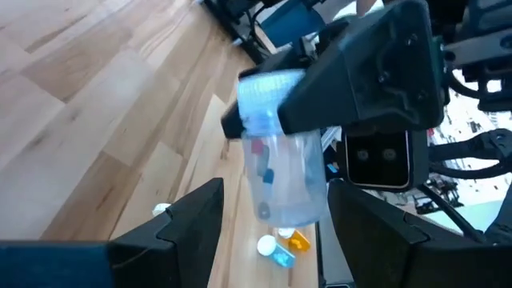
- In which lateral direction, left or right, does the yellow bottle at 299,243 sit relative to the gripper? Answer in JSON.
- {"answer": "right"}
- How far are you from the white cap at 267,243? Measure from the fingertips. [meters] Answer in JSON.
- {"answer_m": 0.265}
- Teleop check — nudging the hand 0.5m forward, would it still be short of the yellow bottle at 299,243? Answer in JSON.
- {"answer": false}
